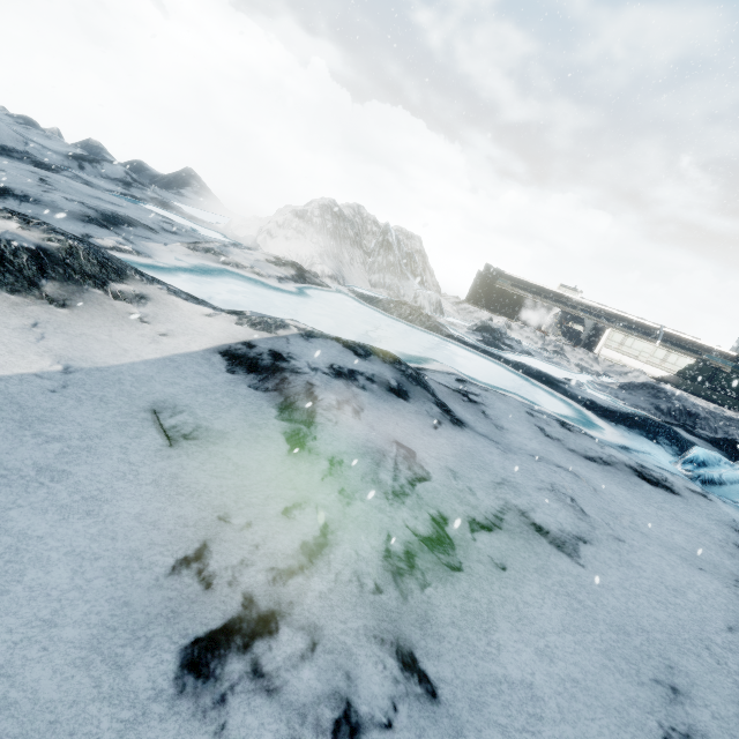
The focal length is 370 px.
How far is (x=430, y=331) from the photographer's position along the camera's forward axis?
1939 centimetres

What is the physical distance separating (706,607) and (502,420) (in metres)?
4.94

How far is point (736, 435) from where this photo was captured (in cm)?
1898

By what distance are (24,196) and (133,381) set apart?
12.4 m

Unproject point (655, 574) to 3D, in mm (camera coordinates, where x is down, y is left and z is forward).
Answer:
(2841, -3961, 5121)

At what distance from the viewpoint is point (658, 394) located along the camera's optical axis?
70.5 ft

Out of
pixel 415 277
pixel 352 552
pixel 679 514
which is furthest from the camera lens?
pixel 415 277

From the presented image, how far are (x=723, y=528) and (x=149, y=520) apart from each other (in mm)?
10356

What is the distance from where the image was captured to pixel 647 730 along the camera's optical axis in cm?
297

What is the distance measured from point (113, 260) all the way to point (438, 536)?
749cm

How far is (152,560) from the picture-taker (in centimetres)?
284

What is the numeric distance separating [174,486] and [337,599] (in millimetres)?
1893

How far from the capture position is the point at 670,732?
9.87 ft

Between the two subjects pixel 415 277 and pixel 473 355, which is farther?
pixel 415 277

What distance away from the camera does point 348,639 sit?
267cm

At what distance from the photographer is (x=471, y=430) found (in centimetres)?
774

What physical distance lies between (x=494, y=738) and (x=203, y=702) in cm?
194

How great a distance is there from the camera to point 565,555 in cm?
473

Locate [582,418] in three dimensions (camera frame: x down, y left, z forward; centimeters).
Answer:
(185, -804, 1394)

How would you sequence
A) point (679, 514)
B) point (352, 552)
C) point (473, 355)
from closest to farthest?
point (352, 552) < point (679, 514) < point (473, 355)

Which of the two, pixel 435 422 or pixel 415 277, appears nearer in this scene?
pixel 435 422

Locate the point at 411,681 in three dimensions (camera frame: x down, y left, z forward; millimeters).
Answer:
(2196, -296, 2598)

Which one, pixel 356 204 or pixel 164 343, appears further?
pixel 356 204
